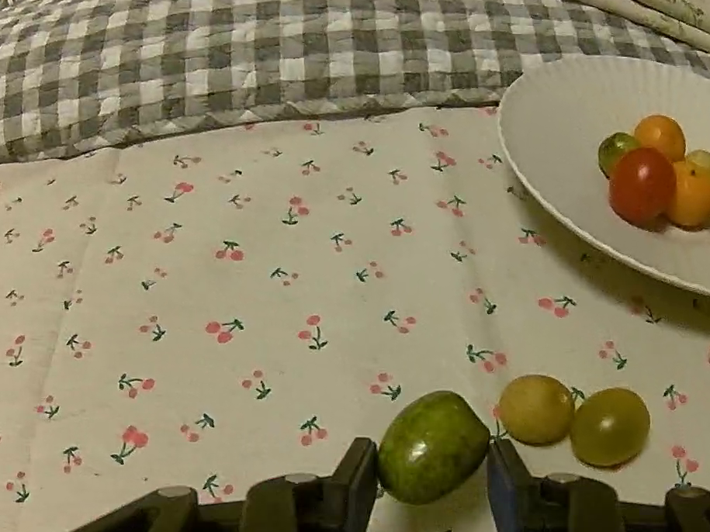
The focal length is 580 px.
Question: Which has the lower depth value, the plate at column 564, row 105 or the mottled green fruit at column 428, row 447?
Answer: It's the mottled green fruit.

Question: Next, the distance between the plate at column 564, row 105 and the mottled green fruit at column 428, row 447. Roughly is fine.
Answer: About 25 cm apart.

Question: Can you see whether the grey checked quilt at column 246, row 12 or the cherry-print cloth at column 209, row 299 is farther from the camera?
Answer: It would be the grey checked quilt.

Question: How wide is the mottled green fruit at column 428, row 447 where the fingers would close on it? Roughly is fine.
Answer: Approximately 3 cm.

